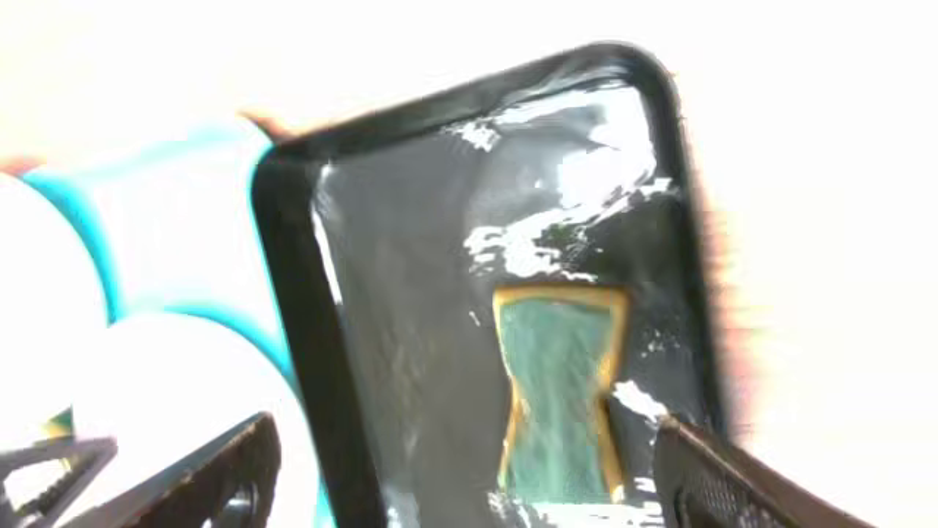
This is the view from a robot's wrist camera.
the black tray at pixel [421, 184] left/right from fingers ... left 0.8 inches
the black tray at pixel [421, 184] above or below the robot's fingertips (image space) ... above
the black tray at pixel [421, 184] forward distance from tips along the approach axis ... 5.9 inches
